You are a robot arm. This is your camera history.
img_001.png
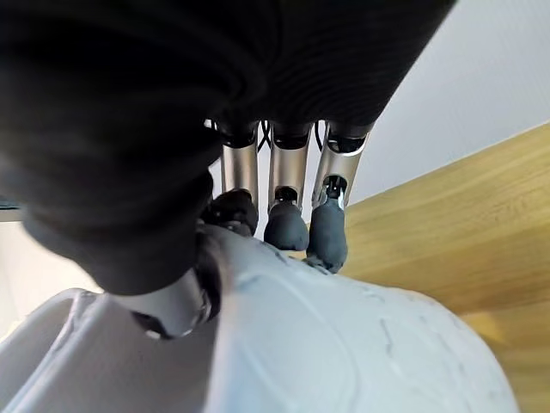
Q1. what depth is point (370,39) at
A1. 5.2cm

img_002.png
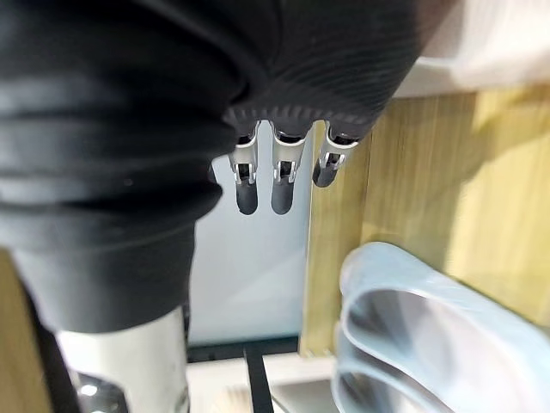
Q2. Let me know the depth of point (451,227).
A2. 20.7cm

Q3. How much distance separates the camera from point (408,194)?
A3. 26.2cm

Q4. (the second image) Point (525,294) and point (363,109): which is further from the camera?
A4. point (525,294)

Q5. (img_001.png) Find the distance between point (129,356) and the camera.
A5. 7.0cm

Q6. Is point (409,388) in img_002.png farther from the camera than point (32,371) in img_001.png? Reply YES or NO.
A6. YES

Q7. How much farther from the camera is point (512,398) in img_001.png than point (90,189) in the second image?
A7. 7.1cm

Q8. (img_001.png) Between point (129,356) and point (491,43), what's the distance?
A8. 21.0cm

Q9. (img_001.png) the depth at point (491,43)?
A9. 13.1cm

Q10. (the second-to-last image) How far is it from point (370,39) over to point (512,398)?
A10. 16.1cm

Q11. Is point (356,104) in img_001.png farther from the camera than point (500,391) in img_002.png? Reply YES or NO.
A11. NO

